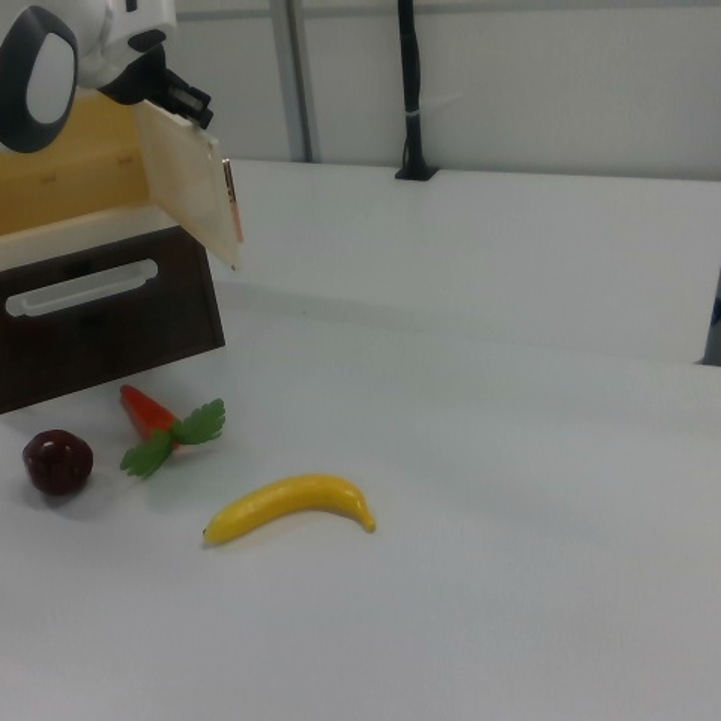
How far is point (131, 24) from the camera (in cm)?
79.3
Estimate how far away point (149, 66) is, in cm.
86.0
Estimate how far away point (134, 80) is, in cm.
85.5
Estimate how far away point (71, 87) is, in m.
0.75
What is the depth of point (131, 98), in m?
0.88
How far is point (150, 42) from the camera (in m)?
0.81
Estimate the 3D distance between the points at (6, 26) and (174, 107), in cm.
25.7
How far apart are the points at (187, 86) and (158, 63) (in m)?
0.07
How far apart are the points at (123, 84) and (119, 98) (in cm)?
2.6
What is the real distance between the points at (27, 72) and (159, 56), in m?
0.19
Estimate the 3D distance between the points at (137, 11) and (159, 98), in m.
0.13
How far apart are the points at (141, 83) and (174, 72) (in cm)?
6.2
